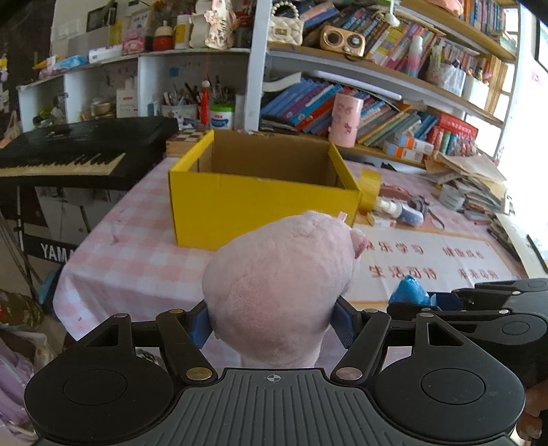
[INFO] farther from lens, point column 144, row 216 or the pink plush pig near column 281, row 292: Point column 144, row 216.
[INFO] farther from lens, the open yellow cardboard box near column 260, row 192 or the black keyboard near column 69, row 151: The black keyboard.
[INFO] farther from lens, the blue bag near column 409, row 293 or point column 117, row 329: The blue bag near column 409, row 293.
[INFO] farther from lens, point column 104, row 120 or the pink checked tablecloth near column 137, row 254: Point column 104, row 120.
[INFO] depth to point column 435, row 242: 44.4 cm.
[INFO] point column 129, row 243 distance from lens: 33.3 cm.
